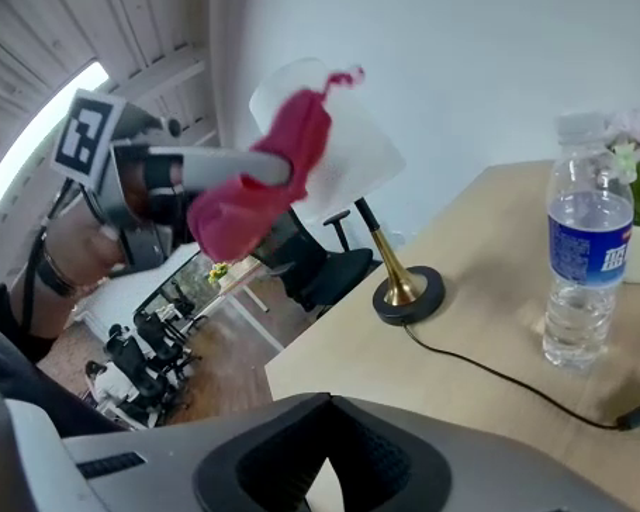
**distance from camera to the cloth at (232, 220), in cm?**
14.0 cm

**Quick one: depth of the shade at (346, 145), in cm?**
22.4 cm

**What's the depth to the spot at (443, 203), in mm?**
970 mm

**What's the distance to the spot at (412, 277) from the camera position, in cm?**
33.6 cm

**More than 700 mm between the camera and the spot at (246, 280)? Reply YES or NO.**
YES

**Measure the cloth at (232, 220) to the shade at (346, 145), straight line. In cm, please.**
15.4 cm

